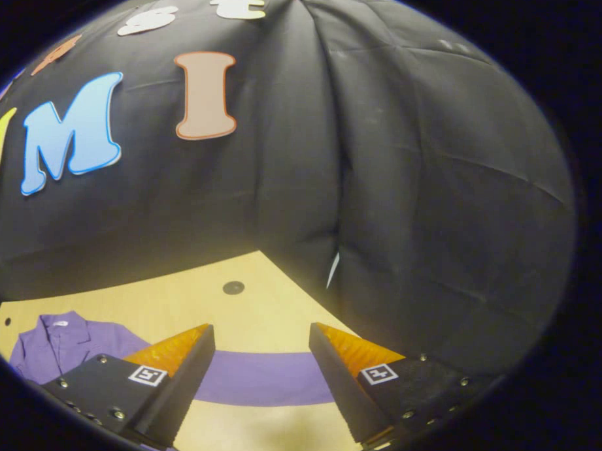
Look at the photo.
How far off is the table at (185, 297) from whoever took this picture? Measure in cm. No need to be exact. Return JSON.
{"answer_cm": 40}
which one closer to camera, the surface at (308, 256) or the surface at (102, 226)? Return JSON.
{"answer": "surface at (102, 226)"}
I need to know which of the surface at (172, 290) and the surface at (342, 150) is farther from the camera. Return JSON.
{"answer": "surface at (342, 150)"}
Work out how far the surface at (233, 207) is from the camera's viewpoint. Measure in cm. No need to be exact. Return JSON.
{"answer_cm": 58}
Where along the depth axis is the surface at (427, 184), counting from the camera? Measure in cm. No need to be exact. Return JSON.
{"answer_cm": 45}
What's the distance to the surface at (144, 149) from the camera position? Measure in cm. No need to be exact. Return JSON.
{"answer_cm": 37}
